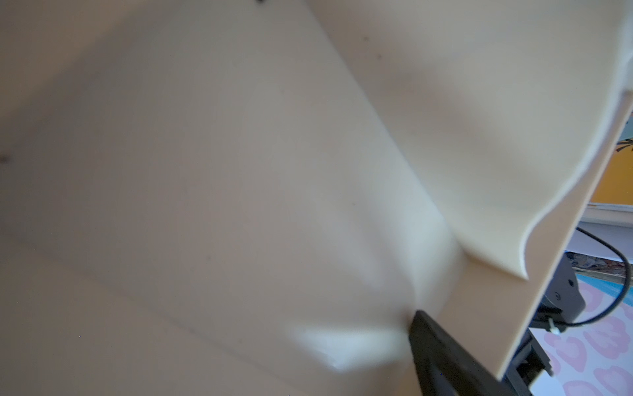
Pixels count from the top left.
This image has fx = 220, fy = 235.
Measure how far the surface at 317,73 and the surface at 499,136 are from each other. Use centimeters. Roughly is fine. -> ~5 cm
The surface at 176,339 is how far from the camera (centimeters)? Roughly is fine. -> Looks like 6 cm.
the depth at the surface at 371,330 (centimeters)? Roughly is fine. -> Roughly 9 cm from the viewpoint.
Give me the range from the camera to the surface at 494,292. Use centimeters. Roughly is fine. -> That's 10 cm.
What distance is there between the surface at 429,344 and the surface at 176,339 (centimeters)? Roughly is fine. -> I'd say 8 cm.
Camera distance of the surface at 429,344 (centimeters)? Roughly is fine. -> Around 8 cm.
More than 3.7 cm between the camera and the surface at 317,73? Write 1 for yes and 0 for no. -> 1
